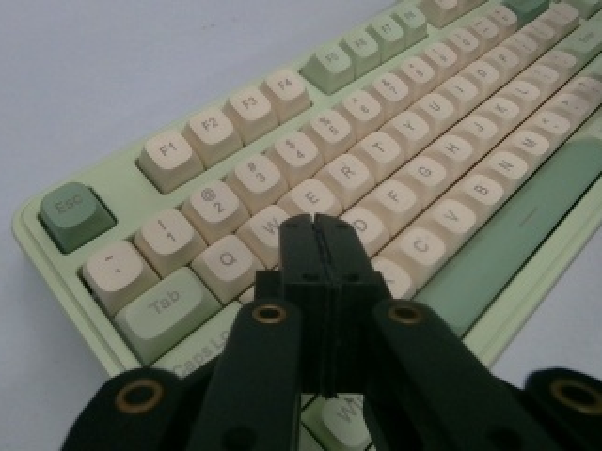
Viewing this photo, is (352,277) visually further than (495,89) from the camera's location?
No

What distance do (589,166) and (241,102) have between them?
14.3cm

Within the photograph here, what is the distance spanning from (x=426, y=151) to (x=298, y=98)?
0.185ft

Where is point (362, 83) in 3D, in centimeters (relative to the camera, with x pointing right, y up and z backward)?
(2.7, 6.5, -18.8)

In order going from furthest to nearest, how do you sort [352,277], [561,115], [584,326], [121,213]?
[561,115]
[584,326]
[121,213]
[352,277]

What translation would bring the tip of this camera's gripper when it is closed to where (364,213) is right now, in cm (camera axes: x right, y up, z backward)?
(2.1, 1.2, -3.1)

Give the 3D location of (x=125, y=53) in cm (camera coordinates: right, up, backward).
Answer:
(-10.3, 10.1, -23.1)

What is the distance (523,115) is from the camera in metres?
0.190

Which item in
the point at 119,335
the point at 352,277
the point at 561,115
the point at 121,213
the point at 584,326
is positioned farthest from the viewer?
the point at 561,115

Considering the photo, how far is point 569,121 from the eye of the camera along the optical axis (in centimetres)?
18.9

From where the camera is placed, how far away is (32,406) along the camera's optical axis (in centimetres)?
12.5

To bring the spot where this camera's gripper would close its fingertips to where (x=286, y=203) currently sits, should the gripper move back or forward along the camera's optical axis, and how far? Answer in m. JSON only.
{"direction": "forward", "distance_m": 0.030}

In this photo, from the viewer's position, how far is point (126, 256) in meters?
0.121

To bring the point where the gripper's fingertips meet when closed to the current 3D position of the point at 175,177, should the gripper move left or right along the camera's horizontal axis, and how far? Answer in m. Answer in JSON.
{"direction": "left", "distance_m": 0.045}

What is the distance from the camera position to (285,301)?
2.79 inches

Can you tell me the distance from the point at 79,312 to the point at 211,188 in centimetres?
5.7

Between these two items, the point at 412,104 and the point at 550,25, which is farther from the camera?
the point at 550,25

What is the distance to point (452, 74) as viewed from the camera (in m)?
0.198

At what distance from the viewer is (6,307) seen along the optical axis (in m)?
0.142

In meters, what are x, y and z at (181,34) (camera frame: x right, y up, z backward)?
(-0.074, 0.118, -0.246)

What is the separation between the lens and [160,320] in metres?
0.114

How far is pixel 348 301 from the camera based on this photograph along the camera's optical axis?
0.074m

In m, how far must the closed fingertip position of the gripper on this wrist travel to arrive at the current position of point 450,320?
0.052

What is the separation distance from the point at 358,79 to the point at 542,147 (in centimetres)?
8.2

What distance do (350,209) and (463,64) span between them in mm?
108

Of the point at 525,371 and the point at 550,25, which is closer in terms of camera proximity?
the point at 525,371
